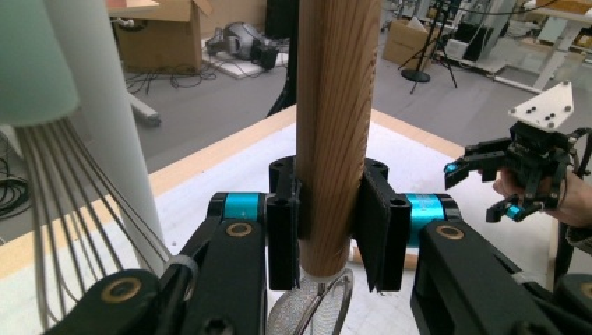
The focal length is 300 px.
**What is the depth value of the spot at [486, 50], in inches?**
125.4 in.

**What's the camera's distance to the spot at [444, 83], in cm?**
275.3 cm.

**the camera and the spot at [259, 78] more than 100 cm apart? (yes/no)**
Yes.

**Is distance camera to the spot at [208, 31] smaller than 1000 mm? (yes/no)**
No.

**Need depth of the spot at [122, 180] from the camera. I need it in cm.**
14.6 cm.

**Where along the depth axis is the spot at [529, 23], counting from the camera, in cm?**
364.3 cm.

